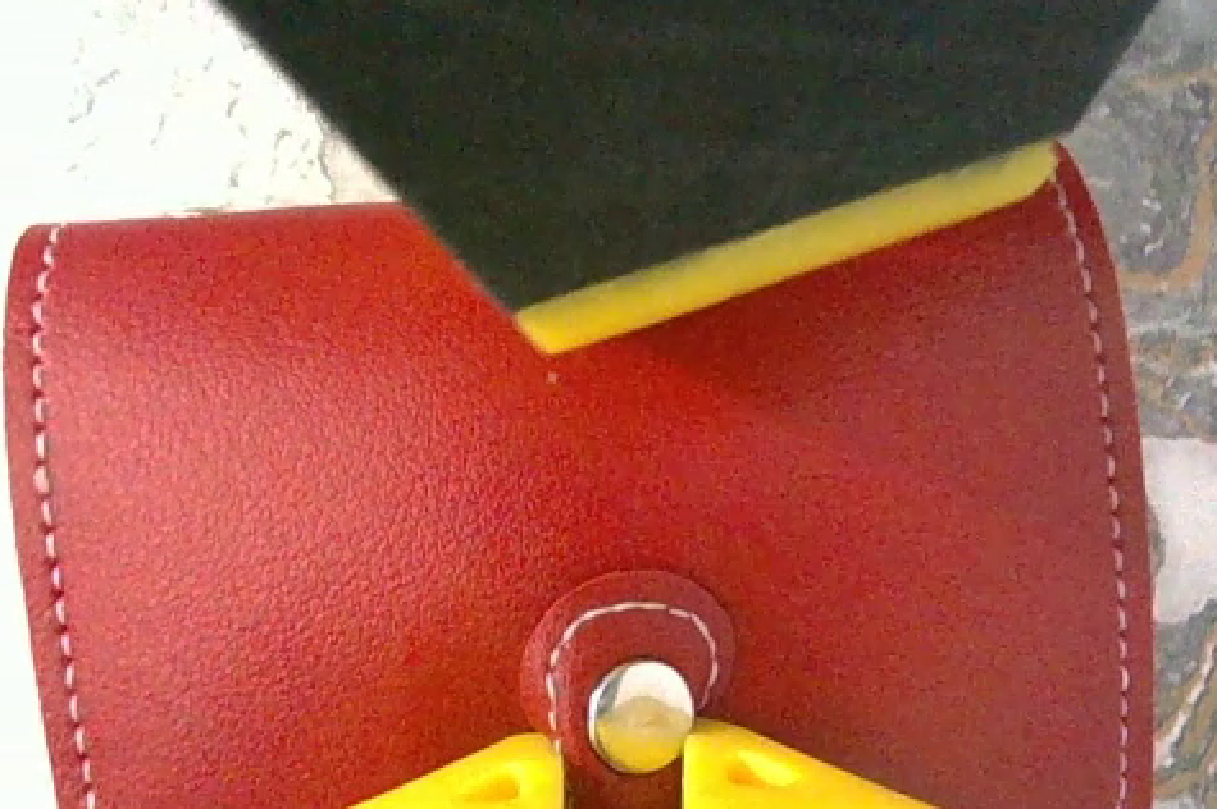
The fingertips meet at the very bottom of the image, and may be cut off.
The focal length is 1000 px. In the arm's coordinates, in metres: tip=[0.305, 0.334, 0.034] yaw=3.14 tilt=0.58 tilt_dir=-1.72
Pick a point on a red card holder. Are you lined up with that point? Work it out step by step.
Red card holder: pixel (313, 495)
Going straight down, the gripper lands at: (621, 779)
Error right in the image ≈ -0.027 m
Error up in the image ≈ 0.027 m
Image right, in the arm's axes = (cos(yaw), sin(yaw)) = (cos(3.14), sin(3.14)) = (-1.000, 0.002)
Image up, in the arm's axes = (-sin(yaw), cos(yaw)) = (-0.002, -1.000)
Move = error right × image right + error up × image up = -0.027 × (-1.000, 0.002) + 0.027 × (-0.002, -1.000) = (0.027, -0.027) m
Target = tip + move = (0.305, 0.334) + (0.027, -0.027) = (0.332, 0.307) m
Length of the move = √(0.027² + (-0.027)²) = 0.038 m
Lined up (within 0.02 m)? 0.038 ≥ 0.02, so no
